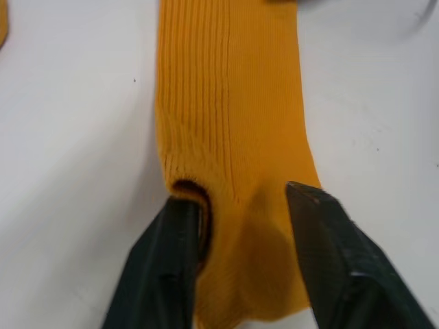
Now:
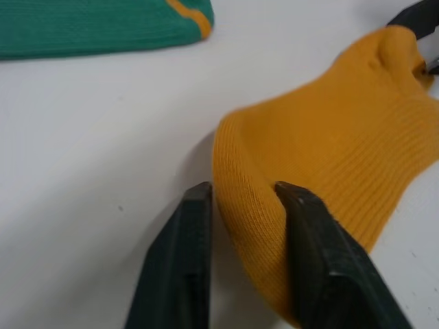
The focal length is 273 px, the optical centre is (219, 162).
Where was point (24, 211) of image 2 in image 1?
[55, 85]
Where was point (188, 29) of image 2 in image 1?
out of view
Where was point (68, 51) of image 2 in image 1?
out of view
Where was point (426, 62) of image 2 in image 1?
out of view
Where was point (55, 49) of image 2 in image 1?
out of view
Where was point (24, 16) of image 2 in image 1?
out of view
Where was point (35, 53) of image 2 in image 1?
out of view
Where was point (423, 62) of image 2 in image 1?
out of view
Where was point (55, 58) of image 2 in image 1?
out of view
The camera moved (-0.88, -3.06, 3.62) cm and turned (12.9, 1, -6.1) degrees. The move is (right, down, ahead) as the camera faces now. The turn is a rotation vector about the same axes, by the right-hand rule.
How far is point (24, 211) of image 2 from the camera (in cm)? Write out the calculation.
In image 1: (55, 85)
Lens distortion: small
Corrected for the turn = (55, 85) rotated by (-12.9, -1, 6.1) degrees = (61, 131)
Disparity in y = 131 - 211 = -80 px
Pixels from centre = 131 - 162 = -31 px
Depth = (focal length * move down - pixels from centre * move ahead) / disparity = (273 * (-3.06) - (-31) * 3.62) / (-80) = (-835.38 - (-112.22)) / (-80) = -723.16 / (-80) = 9.0 cm
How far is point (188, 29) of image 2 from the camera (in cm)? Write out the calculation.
In image 1: out of view, so can't triangulate
Depth: about 14.8 cm
